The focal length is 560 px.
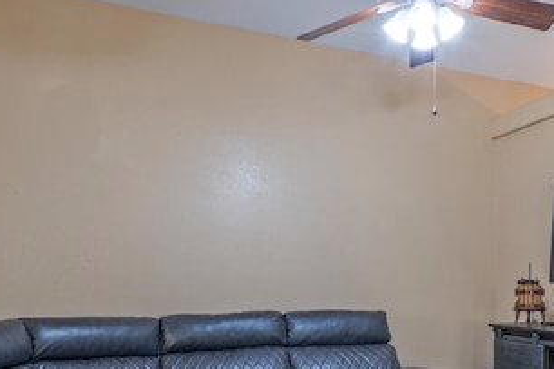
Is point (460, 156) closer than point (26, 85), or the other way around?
point (26, 85)

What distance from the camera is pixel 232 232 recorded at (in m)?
4.22

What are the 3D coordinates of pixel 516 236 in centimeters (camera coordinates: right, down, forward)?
(209, 43, 455)

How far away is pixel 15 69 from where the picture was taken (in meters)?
4.00

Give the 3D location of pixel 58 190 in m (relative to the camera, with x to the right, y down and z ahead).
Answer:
(-1.37, 0.07, 3.96)

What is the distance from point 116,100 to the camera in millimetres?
4141

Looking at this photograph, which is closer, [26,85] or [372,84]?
[26,85]

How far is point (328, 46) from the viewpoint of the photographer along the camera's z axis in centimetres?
463

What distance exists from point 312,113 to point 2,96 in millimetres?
2028

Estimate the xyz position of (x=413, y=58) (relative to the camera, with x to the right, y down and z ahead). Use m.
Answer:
(0.84, -0.75, 3.40)

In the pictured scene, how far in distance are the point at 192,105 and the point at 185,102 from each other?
5 cm

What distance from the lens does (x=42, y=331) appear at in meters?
3.29

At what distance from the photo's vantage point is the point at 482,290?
4.72 metres

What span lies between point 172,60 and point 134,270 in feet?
4.90

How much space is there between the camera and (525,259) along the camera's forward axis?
4411 mm

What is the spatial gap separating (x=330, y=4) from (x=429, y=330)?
2.67 m

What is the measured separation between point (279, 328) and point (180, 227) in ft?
3.37

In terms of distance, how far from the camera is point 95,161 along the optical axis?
13.3 feet

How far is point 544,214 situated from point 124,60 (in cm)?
332

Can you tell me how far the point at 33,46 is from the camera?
4050mm
